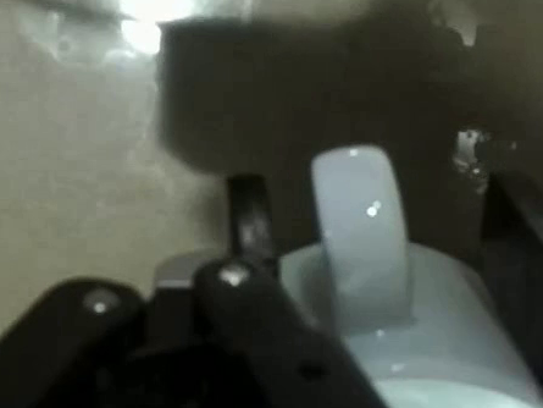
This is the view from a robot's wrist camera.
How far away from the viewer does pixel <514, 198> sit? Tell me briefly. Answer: Looks like 16.4 cm.
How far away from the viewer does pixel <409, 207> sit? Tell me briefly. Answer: Looks like 20.4 cm.
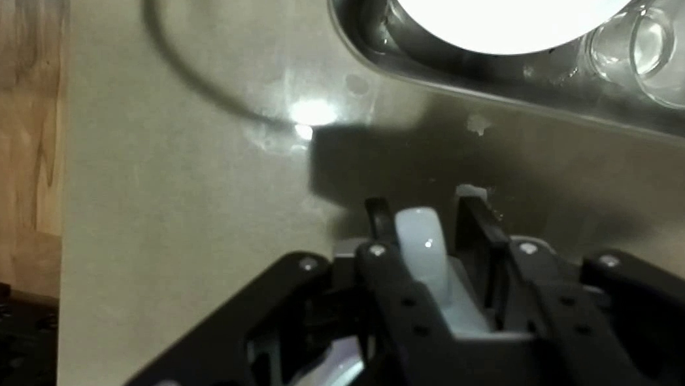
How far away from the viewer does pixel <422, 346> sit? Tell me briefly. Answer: Looks like 8.4 cm.
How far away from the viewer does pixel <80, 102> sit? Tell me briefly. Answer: Looks like 19.2 cm.
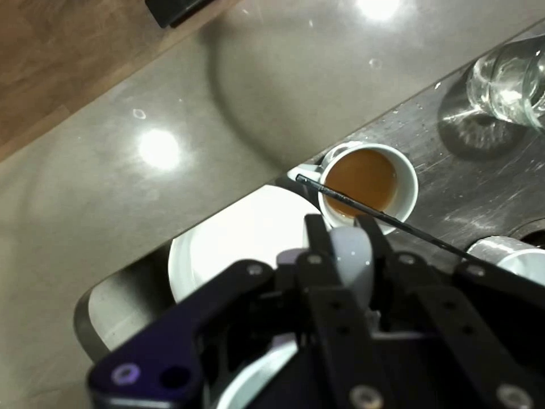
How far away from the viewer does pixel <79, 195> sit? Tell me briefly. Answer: Looks like 25.3 cm.
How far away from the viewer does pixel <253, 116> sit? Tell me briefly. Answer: Looks like 24.1 cm.
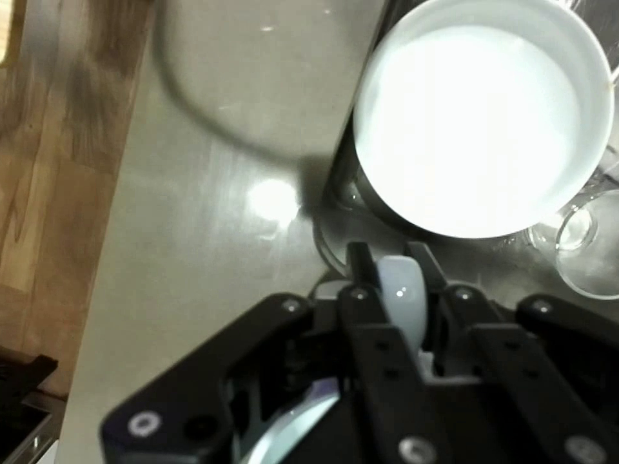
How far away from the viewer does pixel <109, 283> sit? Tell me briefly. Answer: Looks like 23.7 cm.
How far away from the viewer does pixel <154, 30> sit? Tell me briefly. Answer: Looks like 20.4 cm.
